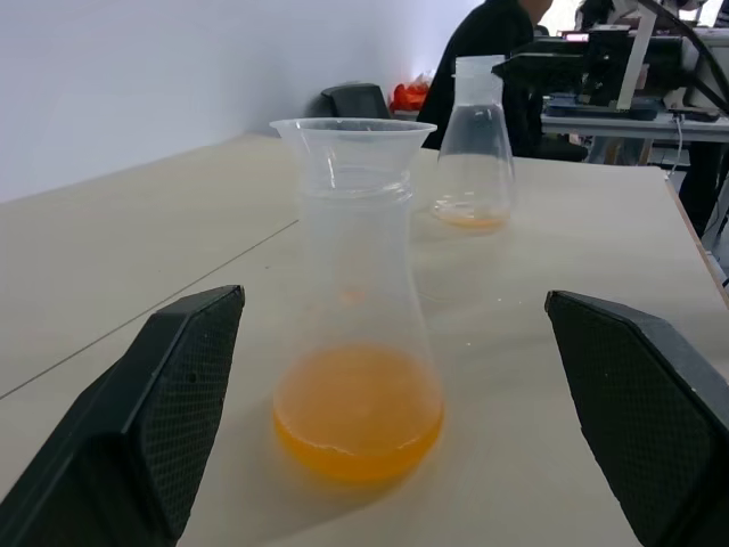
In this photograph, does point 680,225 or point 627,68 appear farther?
point 680,225

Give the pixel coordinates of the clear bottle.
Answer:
[359, 286]

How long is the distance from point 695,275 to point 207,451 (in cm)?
46.3

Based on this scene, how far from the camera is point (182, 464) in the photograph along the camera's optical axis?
67 millimetres

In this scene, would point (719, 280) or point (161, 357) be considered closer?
point (161, 357)

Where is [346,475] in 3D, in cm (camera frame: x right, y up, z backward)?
(-0.9, -9.3, -20.5)

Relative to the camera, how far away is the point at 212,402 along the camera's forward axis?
0.261 ft

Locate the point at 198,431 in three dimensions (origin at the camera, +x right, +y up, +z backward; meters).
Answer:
(-0.028, -0.026, -0.073)

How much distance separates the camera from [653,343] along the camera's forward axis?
69mm

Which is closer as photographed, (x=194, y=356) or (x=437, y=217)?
(x=194, y=356)

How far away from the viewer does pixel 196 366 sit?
73 millimetres

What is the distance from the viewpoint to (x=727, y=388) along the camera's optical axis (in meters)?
0.061

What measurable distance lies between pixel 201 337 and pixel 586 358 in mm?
71

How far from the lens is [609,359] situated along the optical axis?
7.7 cm

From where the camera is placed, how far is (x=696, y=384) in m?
0.061

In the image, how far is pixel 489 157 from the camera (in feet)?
1.427

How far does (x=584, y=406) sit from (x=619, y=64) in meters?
0.311

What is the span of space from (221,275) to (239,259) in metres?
0.033
